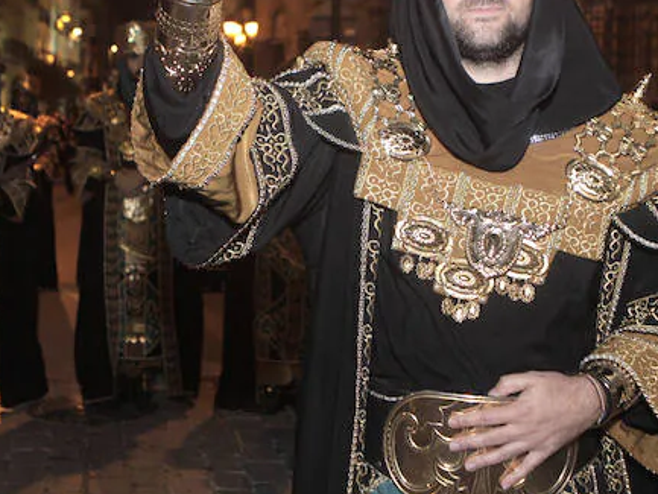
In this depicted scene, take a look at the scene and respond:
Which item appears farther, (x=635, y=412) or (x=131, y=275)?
(x=131, y=275)

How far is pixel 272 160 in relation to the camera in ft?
7.30

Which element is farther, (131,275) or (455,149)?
(131,275)

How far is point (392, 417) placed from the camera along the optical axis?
2.34m

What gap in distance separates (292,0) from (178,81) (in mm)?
31863

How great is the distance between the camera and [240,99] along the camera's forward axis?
6.98ft

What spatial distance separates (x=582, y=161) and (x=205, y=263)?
82 centimetres

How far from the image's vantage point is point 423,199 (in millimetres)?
2332

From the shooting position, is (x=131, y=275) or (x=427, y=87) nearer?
(x=427, y=87)

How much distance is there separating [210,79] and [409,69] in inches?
19.6

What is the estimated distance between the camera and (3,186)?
722 cm

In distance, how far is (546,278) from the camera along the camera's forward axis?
2.32m

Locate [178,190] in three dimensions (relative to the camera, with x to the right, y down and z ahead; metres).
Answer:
(-0.30, -0.11, 2.23)

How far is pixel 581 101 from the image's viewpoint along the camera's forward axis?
2.41 m

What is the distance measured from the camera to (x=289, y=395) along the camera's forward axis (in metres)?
8.04

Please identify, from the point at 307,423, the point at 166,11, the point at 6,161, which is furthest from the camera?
the point at 6,161

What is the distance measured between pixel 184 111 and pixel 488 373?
0.81m

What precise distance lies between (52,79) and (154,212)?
54383mm

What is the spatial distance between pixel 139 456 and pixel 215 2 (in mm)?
5102

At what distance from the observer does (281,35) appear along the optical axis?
3446cm

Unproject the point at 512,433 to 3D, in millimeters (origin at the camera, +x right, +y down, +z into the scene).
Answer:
(342, 348, 2134)

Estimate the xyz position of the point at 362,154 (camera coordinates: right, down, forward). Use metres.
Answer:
(0.07, -0.20, 2.36)

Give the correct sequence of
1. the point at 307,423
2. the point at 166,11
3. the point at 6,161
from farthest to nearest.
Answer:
1. the point at 6,161
2. the point at 307,423
3. the point at 166,11
